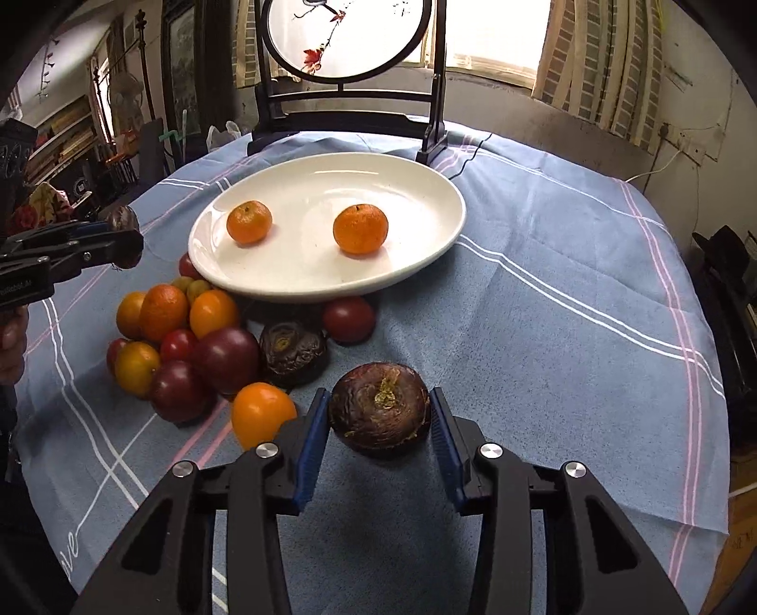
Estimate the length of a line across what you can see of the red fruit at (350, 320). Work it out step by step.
Actual size ≈ 3.3 cm
Endpoints: (323, 325), (376, 317)
Apparent size = √((376 − 323)² + (325 − 317)²) = 54 px
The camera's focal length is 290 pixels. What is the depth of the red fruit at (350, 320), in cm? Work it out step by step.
Depth = focal length × actual size ÷ apparent size = 290 × 3.3 ÷ 54 = 17.7 cm
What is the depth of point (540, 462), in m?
0.13
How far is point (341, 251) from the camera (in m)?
0.23
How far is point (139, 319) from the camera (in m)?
0.16
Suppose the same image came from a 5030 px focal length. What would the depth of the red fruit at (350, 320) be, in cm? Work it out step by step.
Depth = focal length × actual size ÷ apparent size = 5030 × 3.3 ÷ 54 = 307.4 cm
